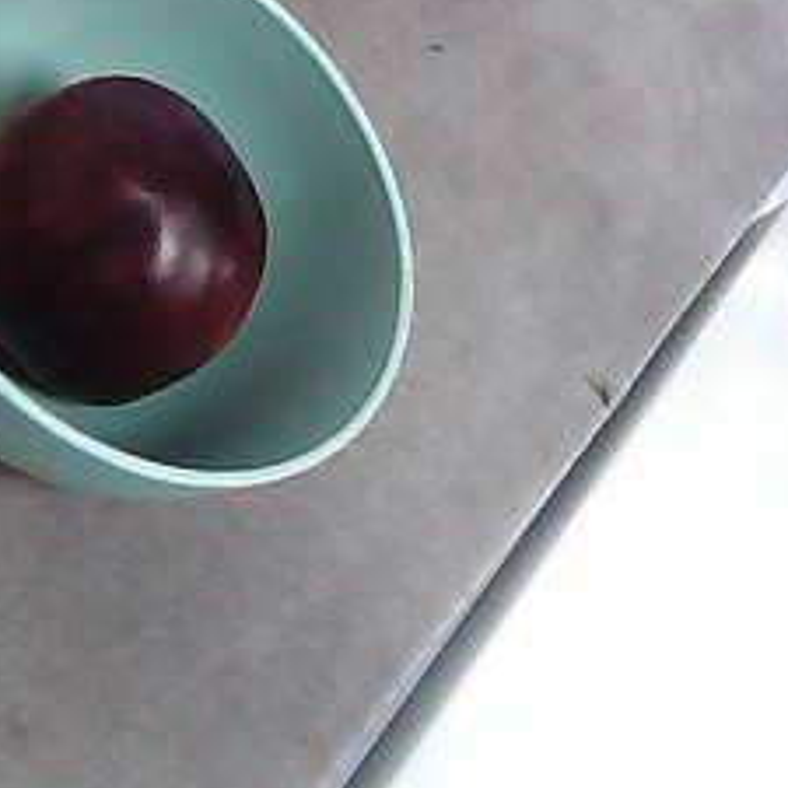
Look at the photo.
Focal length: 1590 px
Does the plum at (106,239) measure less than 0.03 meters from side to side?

No

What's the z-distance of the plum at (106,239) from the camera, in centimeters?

29.7 centimeters

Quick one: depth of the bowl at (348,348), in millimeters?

333 millimeters

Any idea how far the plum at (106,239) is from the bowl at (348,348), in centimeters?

6.0 centimeters

